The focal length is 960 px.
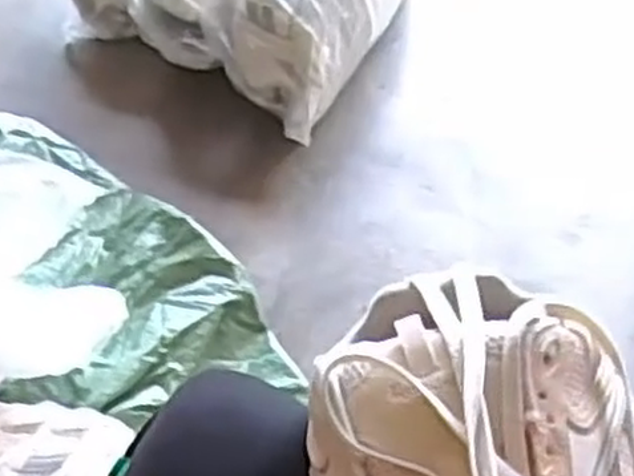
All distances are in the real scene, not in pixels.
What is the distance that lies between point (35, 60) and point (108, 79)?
0.126m

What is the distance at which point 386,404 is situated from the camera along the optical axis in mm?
381

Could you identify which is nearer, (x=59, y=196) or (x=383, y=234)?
(x=59, y=196)

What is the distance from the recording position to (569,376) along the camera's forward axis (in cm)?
39.2

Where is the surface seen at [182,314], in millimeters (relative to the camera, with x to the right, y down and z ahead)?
(-136, 77, 962)

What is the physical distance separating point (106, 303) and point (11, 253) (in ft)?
0.378

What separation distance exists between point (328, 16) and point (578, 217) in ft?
1.176

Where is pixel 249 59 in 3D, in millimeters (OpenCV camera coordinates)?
(-81, -211, 1132)

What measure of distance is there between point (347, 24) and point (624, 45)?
0.402 m

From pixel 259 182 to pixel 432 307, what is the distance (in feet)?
2.453

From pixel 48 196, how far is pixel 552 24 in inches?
30.74

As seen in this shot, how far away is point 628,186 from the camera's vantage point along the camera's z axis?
1.069 metres

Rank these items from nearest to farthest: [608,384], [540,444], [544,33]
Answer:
1. [540,444]
2. [608,384]
3. [544,33]

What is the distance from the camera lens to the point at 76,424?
82.0cm

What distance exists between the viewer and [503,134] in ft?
3.745

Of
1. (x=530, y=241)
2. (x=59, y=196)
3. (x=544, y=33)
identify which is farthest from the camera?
(x=544, y=33)

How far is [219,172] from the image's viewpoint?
3.839ft

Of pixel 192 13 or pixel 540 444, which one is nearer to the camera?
pixel 540 444

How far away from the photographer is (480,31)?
1.340 meters

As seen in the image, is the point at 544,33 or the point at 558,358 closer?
the point at 558,358

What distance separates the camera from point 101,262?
106.2cm

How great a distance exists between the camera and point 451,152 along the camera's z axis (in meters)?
1.134

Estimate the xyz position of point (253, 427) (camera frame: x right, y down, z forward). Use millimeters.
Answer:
(-28, 82, 414)
